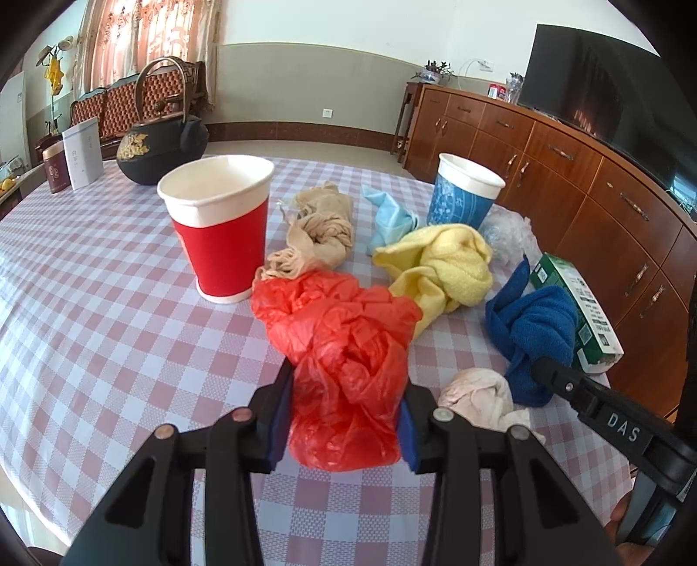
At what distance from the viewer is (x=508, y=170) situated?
0.953 metres

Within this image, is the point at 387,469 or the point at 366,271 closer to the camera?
the point at 387,469

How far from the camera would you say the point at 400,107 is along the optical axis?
2.016m

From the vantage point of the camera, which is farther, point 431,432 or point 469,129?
point 469,129

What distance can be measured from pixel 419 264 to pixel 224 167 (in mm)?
149

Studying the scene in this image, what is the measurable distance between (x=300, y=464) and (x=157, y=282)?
162 millimetres

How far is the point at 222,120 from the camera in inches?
74.88

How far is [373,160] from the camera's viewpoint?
2038 mm

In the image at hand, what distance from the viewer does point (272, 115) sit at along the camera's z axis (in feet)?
6.453

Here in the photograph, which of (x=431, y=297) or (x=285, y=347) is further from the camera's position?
(x=431, y=297)

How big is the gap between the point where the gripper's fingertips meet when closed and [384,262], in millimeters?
84

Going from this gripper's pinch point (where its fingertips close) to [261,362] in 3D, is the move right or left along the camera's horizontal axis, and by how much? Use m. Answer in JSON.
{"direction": "left", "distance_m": 0.044}

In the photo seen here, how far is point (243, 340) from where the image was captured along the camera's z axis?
148 mm

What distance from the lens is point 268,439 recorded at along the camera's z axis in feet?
0.217

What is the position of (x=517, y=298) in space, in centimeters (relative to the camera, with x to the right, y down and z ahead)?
(13.6, 0.1, 17.2)

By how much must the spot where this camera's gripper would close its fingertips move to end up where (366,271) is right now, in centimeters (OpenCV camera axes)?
(2.1, -5.5, 7.7)

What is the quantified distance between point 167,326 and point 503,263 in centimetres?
31.8

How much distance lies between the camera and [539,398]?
0.135 metres

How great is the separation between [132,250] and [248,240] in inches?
5.98

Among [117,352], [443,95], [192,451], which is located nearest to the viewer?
[192,451]

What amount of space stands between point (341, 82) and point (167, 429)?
261.7 cm

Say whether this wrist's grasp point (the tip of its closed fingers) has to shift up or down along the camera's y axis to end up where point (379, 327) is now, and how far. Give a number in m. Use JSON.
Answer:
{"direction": "up", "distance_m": 0.024}

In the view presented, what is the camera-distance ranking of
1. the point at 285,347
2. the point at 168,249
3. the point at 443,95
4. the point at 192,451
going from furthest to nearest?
1. the point at 443,95
2. the point at 168,249
3. the point at 285,347
4. the point at 192,451

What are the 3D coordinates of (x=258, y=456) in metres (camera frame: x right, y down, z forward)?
(-0.022, 0.043, 0.061)

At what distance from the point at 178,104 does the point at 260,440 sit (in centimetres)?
218.9

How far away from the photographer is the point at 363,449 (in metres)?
0.085

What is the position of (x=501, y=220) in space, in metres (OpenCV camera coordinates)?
(0.166, -0.079, 0.231)
